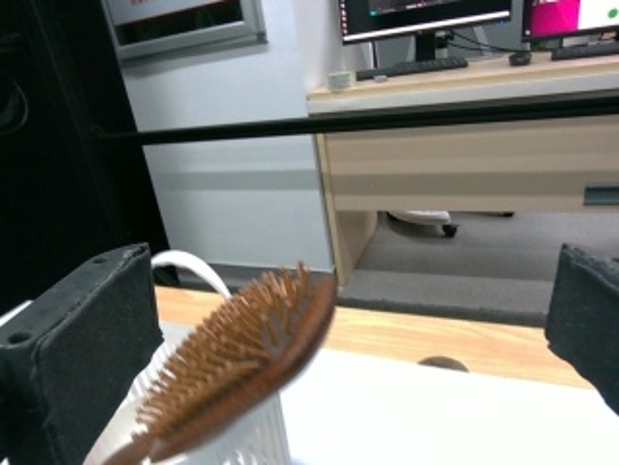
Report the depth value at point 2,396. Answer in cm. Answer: 6.1 cm
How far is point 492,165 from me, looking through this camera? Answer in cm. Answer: 125.9 cm
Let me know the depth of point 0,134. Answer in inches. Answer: 51.2 in
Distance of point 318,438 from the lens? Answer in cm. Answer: 31.3 cm
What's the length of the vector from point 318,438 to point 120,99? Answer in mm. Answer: 1338 mm
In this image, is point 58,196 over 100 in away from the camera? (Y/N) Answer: N
